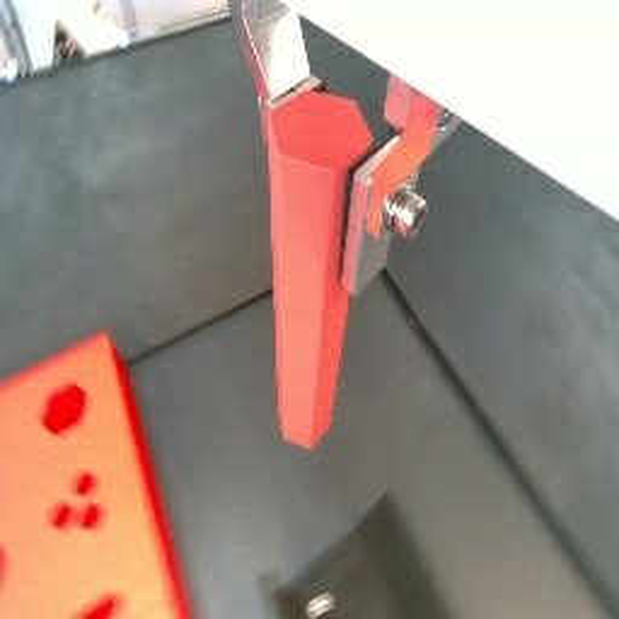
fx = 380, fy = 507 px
Where along the depth axis is the spot at (603,523), counting from the camera in m?
0.288m

Where along the depth axis is the spot at (586,453), counting from the camera in m?
0.298m

Please estimate how far the spot at (243,540) lies from the spot at (126,385). Answer in m.
0.151m

What's the distance from my viewpoint to the spot at (126,385) in m?
0.350m

What depth does the camera see the spot at (228,201) at in m?
0.394m

